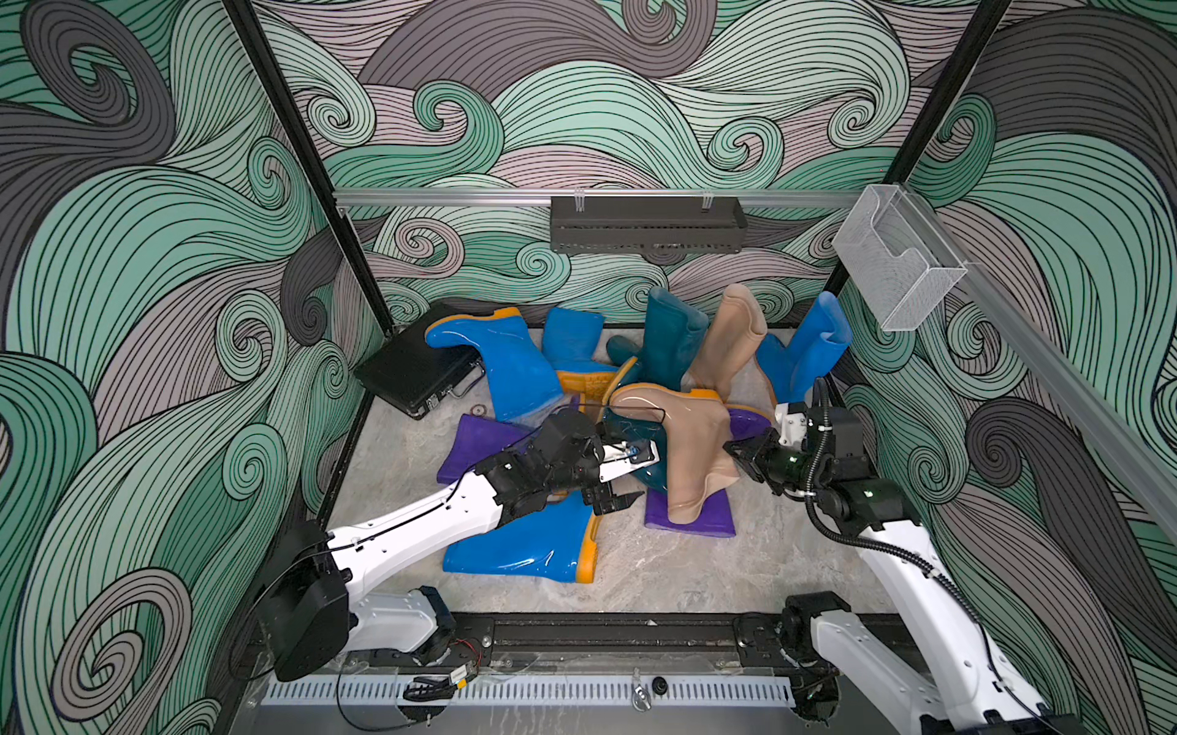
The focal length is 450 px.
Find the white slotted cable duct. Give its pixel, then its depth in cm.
(355, 692), 70.9 cm
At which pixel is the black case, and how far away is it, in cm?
(417, 375), 108.1 cm
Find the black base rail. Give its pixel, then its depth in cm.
(624, 637), 76.5 cm
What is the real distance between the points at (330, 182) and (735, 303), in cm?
89.7
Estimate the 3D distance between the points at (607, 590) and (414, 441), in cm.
52.5
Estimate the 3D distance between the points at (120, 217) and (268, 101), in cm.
39.4
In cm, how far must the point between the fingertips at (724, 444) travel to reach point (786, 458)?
13.3
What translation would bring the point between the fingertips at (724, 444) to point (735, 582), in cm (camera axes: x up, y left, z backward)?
-25.9, -3.4, -4.2
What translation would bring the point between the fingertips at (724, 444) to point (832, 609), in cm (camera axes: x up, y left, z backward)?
-21.3, -11.3, 13.0
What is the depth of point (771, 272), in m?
1.156
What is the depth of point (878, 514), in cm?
50.9
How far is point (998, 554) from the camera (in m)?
0.728
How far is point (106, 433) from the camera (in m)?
0.532
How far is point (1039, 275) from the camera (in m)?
0.659
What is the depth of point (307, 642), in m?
0.402
